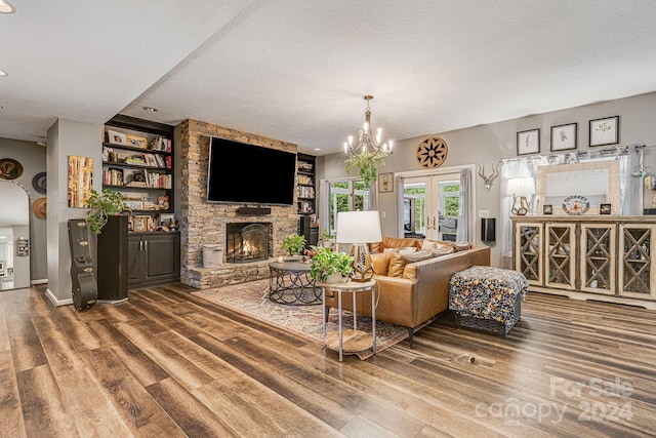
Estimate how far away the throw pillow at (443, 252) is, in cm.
368.6
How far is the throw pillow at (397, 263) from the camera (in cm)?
315.8
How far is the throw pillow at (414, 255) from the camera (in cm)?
328.9
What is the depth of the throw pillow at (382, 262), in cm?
323.8
